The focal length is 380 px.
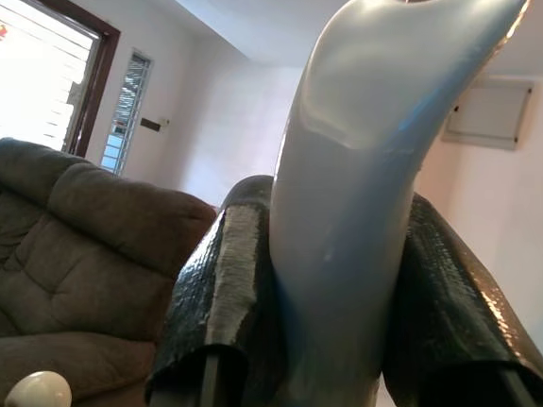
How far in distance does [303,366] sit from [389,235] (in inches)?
1.03

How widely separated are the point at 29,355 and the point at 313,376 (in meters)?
0.959

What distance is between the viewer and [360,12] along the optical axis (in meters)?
0.063

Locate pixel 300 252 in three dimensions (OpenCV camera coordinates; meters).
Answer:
(0.004, 0.007, 0.058)

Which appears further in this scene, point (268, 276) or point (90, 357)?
point (90, 357)

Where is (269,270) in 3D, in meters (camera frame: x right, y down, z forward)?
(0.000, 0.010, 0.061)

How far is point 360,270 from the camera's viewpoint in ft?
0.191

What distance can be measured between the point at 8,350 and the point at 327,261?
100.3 cm

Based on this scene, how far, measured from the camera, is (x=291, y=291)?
60 mm

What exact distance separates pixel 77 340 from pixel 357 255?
0.970m

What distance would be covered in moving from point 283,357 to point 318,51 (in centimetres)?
5.1

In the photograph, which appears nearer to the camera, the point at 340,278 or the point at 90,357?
the point at 340,278

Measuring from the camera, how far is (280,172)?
2.36 inches

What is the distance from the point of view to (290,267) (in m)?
0.059

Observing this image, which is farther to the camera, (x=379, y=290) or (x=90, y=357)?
(x=90, y=357)

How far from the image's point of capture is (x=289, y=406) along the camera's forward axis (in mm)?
66

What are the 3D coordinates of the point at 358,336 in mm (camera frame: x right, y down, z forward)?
(14, 21, 62)

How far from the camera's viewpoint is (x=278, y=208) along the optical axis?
6.0 cm

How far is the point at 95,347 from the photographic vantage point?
2.803 feet

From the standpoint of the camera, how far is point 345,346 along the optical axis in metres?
0.062
